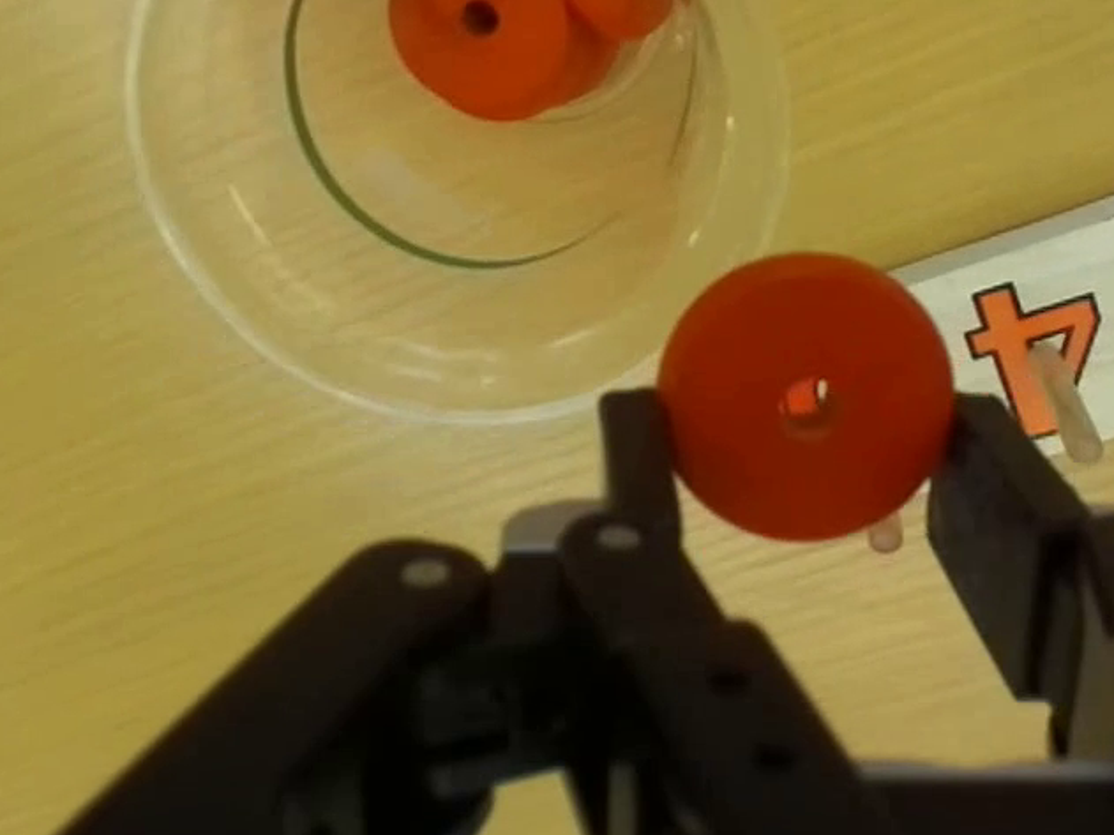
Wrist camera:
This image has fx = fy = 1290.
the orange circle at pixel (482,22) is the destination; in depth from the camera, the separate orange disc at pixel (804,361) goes farther
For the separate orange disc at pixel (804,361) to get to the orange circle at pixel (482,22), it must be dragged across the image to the left.
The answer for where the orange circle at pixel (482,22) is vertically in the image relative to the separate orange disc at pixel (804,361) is up.
